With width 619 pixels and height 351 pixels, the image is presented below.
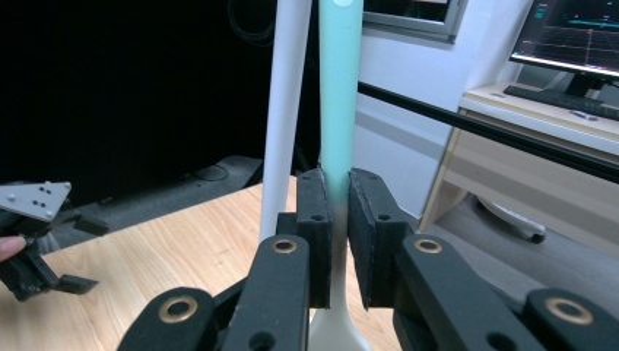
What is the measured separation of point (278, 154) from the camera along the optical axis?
211mm

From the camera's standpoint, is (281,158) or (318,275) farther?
(281,158)

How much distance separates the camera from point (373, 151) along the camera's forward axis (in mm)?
1726

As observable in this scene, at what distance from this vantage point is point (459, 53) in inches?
50.65

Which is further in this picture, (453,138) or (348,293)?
(453,138)

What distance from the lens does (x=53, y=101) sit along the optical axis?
1.20m

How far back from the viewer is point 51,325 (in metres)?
0.39

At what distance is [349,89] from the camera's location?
8.7 centimetres

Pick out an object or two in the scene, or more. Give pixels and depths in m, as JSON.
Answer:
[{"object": "teal handle", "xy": [339, 88], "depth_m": 0.086}, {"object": "monitor", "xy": [570, 35], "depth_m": 1.328}, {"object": "pole", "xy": [288, 110], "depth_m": 0.195}]

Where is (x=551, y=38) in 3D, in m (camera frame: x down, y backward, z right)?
(-0.600, -1.372, 1.061)

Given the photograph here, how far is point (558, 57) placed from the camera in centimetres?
137.4

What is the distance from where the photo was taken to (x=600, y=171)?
82.7 cm

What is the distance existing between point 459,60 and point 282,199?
1.33 meters

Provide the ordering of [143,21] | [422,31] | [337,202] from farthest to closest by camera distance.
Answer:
[422,31] → [143,21] → [337,202]

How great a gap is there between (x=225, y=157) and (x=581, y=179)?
1662 mm

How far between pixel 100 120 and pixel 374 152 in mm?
1309

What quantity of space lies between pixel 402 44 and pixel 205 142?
44.31 inches

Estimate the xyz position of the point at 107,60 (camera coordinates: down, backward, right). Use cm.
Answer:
(-46.2, -125.6, -80.3)
